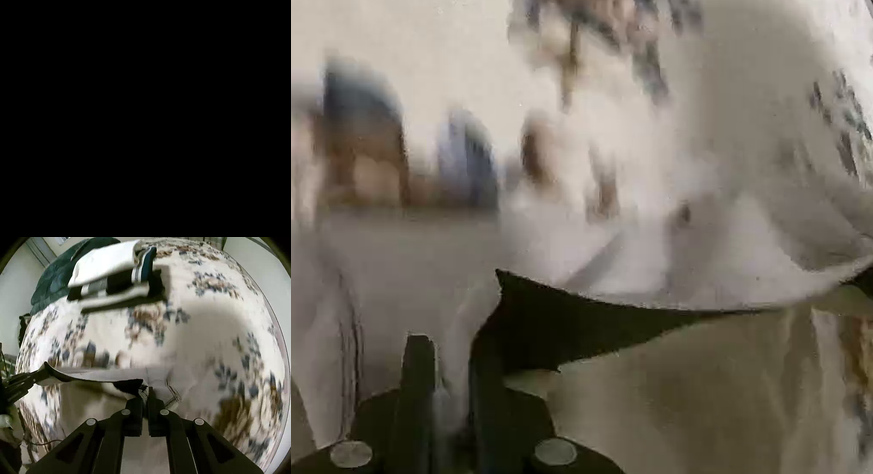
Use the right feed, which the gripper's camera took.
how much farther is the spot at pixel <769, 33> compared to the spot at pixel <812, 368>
Approx. 0.092m.
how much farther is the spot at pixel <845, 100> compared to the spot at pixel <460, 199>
Approx. 0.229m.
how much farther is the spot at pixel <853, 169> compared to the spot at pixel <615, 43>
Approx. 0.119m.
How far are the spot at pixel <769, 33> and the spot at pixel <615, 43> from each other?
Approx. 0.190m.
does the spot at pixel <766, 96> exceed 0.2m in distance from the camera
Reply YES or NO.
YES.
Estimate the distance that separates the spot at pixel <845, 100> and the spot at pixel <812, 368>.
Approx. 0.286m.
